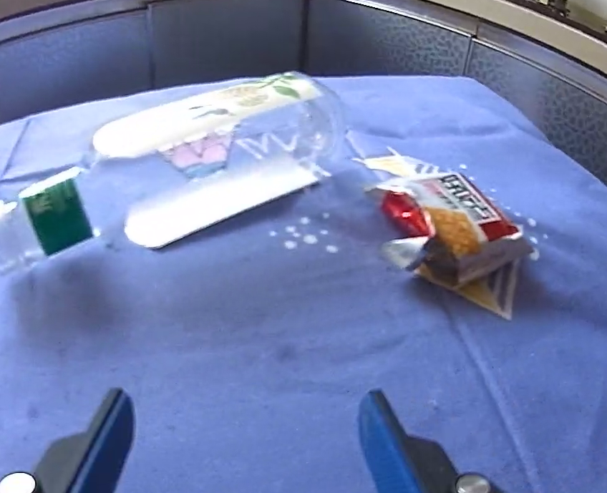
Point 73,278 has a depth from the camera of 20.6 cm.
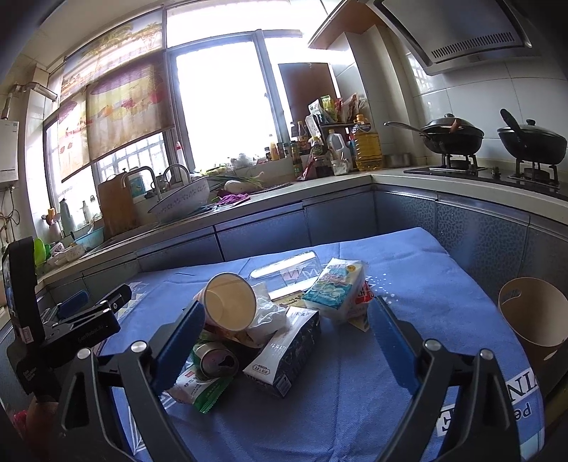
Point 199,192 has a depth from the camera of 92.2 cm.
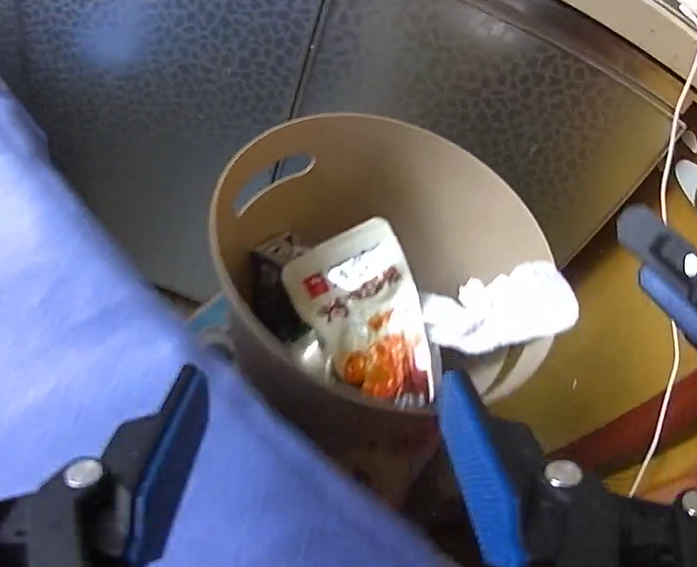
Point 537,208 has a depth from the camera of 51.3 cm.
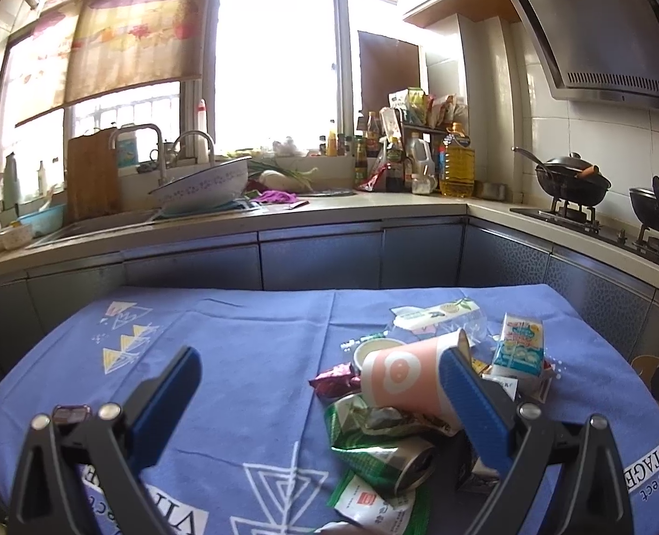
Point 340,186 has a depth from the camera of 131.5 cm.
